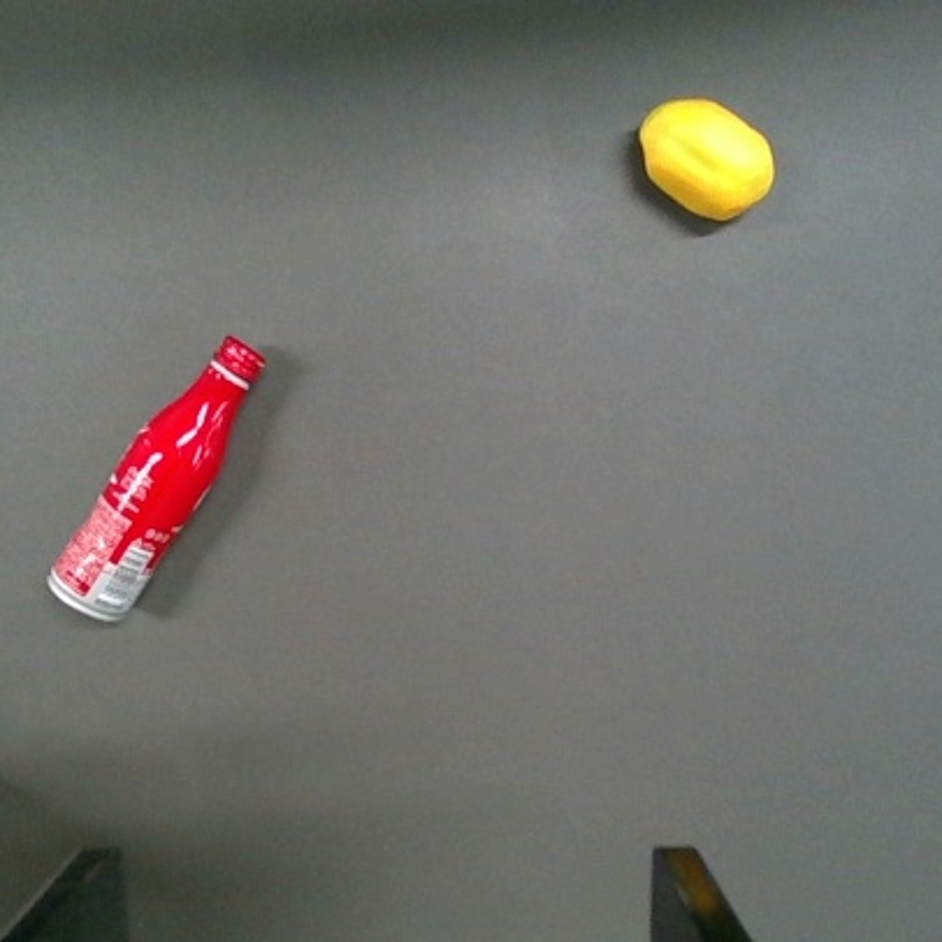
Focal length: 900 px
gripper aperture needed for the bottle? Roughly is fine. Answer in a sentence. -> A grasp on the bottle requires a jaw opening of about 5 cm.
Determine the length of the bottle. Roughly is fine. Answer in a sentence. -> Based on the photo, the length of the bottle is estimated at 19 cm.
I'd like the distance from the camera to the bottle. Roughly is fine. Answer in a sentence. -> In camera coordinates, the bottle has a depth of 52 cm.
